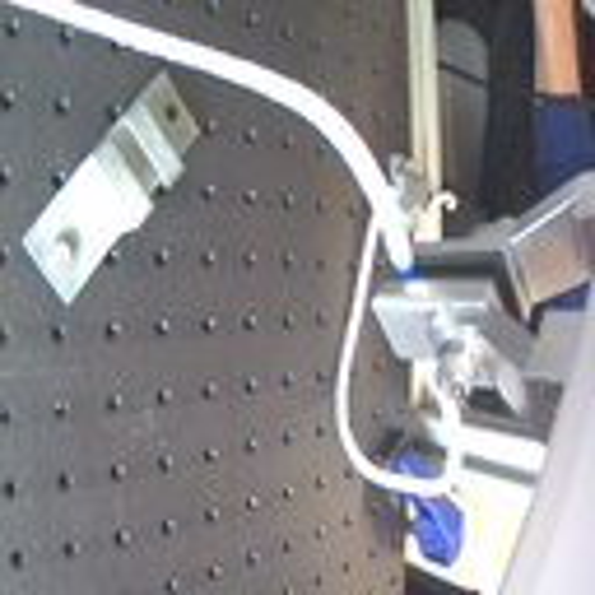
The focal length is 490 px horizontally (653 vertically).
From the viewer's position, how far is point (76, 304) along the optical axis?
8.04 inches

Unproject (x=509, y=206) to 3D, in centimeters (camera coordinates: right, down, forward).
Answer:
(40.0, -13.2, 86.1)

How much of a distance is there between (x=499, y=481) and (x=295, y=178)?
0.679 feet

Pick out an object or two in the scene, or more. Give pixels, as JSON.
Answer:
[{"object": "cable", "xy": [350, 151]}]

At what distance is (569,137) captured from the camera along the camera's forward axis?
26.74 inches

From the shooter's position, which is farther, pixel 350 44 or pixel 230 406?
pixel 350 44

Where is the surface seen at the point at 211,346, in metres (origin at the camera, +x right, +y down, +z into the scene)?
(-0.042, 0.017, 0.248)

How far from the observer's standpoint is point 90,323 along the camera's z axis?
0.208 metres

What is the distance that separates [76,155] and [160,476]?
0.121m

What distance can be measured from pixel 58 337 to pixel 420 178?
0.801ft

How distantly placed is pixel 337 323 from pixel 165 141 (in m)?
0.144

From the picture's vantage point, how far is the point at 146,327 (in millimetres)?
226

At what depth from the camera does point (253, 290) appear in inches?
10.32

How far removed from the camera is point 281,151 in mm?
271

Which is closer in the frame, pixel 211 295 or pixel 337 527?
pixel 211 295

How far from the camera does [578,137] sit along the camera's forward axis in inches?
26.23

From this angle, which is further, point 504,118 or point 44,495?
point 504,118

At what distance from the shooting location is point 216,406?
9.84 inches
